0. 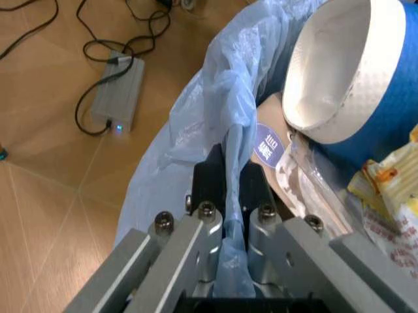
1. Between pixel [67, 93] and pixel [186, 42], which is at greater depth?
pixel [186, 42]
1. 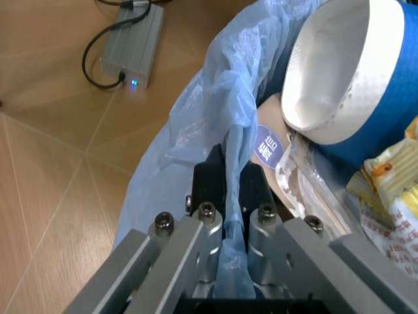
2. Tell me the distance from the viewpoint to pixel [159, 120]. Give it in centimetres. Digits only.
62.9
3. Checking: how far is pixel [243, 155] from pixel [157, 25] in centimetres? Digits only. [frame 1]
69.9
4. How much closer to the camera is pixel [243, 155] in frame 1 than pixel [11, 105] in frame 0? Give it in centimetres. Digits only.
57.0
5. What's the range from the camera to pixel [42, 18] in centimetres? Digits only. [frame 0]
85.0
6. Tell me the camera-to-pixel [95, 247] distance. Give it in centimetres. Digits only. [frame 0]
60.3
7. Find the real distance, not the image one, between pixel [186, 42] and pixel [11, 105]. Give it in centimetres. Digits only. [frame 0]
72.4
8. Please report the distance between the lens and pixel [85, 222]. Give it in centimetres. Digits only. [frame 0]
61.8
